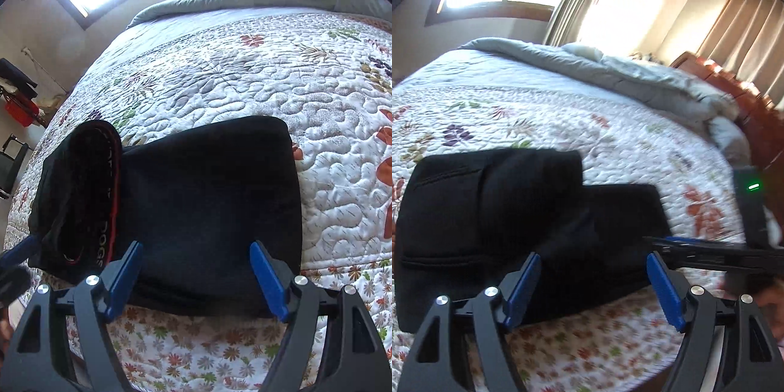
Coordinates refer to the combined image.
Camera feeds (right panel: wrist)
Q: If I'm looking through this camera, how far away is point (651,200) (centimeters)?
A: It's roughly 29.0 cm from the lens.
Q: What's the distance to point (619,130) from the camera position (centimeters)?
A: Roughly 50.2 cm.
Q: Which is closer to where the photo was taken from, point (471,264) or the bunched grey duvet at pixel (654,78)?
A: Point (471,264) is closer.
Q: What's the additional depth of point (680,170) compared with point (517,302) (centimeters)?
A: Roughly 40.0 cm.
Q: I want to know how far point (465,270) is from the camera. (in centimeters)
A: I'd estimate 12.8 cm.
